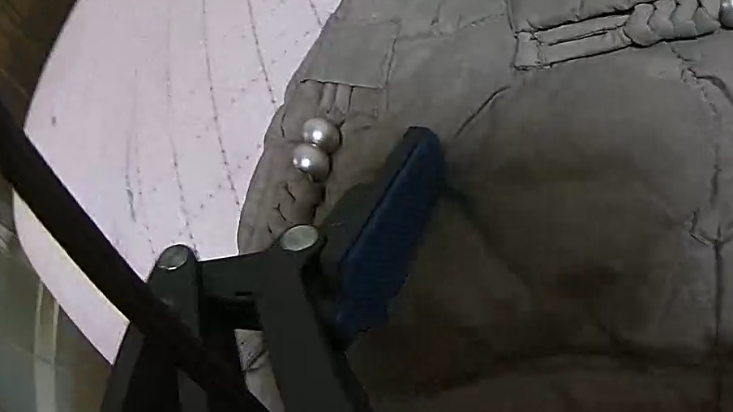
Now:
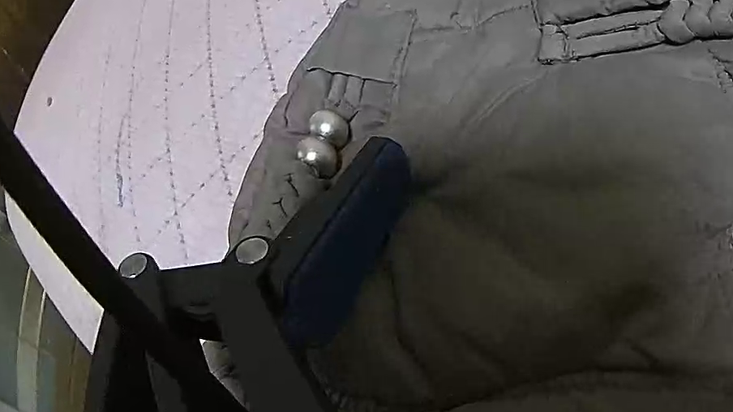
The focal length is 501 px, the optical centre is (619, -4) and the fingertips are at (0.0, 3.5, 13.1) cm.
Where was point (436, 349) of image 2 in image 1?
[425, 335]
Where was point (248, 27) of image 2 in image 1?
[244, 39]
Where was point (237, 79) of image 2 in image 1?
[237, 90]
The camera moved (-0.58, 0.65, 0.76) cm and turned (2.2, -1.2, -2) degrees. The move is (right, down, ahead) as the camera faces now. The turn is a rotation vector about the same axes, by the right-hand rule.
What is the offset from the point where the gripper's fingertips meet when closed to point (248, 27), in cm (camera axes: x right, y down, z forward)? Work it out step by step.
In image 1: (244, 39)
Lens distortion: too large to triangulate
Depth ≈ 18.7 cm
Right of the camera ≈ -17.4 cm
Down from the camera ≈ 1.5 cm
From the fingertips = (right, down, depth) - fingertips = (-17.4, 1.5, 18.7) - (0.0, 3.5, 13.1) = (-17.4, -2.0, 5.6) cm
Between the fingers? no
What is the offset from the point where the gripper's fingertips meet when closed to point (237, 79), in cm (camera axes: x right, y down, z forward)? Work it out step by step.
In image 1: (237, 90)
Lens distortion: large, but it has little effect on this depth
Corrected for the turn = (237, 90) rotated by (-2.2, 1.2, 2) degrees = (247, 95)
Parallax in y = 95 - 79 = 16 px
Pixels from centre = 95 - (-4) = 99 px
Depth = (focal length * move down - pixels from centre * move ahead) / parallax = (501 * 0.65 - 99 * 0.76) / 16 = (325.65 - 75.24) / 16 = 250.41 / 16 = 15.7 cm
Right of the camera ≈ -15.4 cm
Down from the camera ≈ 3.4 cm
From the fingertips = (right, down, depth) - fingertips = (-15.4, 3.4, 15.7) - (0.0, 3.5, 13.1) = (-15.4, -0.1, 2.6) cm
Between the fingers? no
